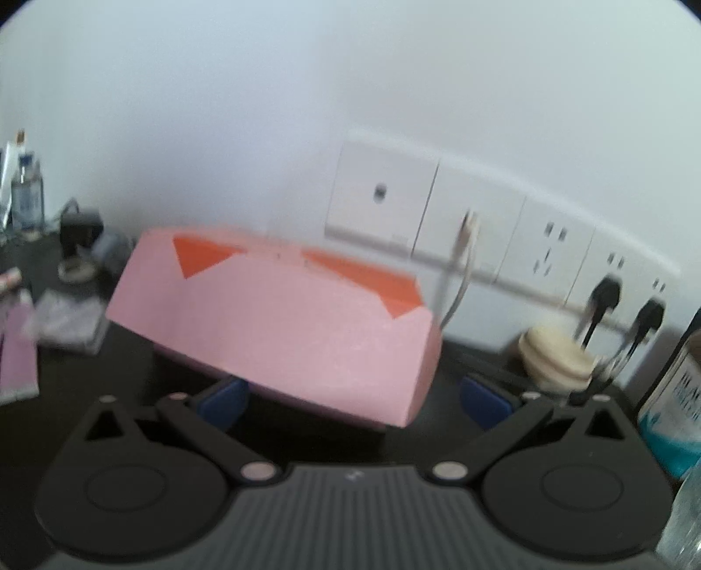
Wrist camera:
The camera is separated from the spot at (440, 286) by 306 millimetres.
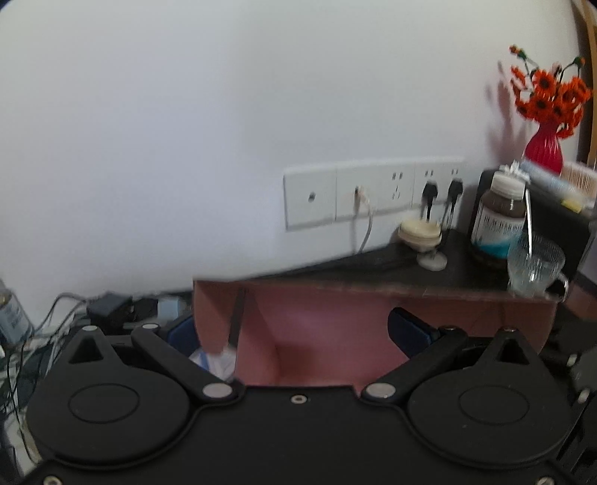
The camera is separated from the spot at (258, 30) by 302 millimetres.
